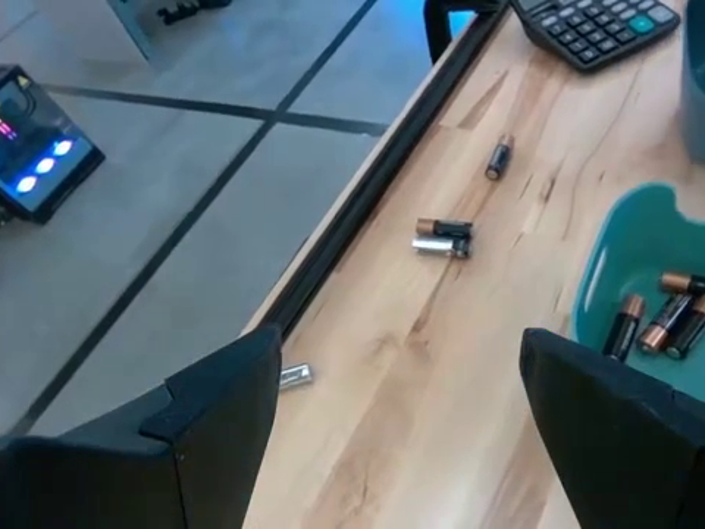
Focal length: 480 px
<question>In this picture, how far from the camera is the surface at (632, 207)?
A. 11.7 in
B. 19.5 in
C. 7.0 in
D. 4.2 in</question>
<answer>A</answer>
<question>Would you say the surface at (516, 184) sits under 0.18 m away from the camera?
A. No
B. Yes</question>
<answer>A</answer>
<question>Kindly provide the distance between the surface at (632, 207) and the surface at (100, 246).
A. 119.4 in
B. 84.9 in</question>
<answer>B</answer>
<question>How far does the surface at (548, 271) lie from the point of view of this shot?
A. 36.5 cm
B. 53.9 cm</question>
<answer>A</answer>
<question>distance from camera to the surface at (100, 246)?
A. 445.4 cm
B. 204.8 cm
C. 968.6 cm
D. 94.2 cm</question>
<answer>B</answer>
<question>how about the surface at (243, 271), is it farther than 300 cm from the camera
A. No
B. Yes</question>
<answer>A</answer>
